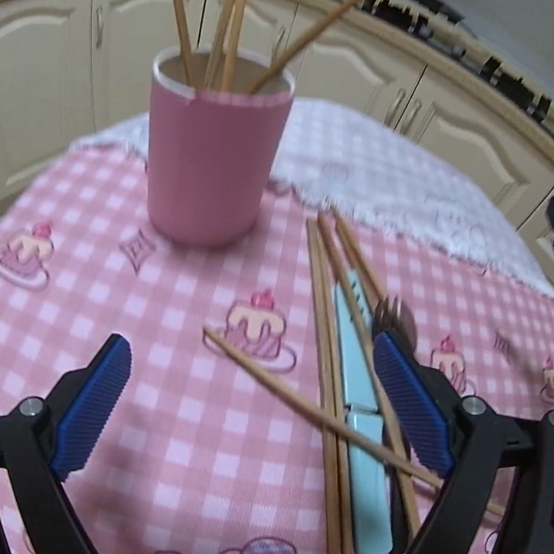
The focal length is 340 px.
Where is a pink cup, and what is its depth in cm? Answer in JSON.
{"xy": [213, 145], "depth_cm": 16.0}
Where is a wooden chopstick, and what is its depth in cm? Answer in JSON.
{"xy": [279, 61], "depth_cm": 18.1}
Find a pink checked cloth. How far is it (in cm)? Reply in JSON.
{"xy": [200, 485], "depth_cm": 13.2}
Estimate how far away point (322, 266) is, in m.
0.231
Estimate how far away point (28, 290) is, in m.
0.173
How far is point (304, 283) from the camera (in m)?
0.223
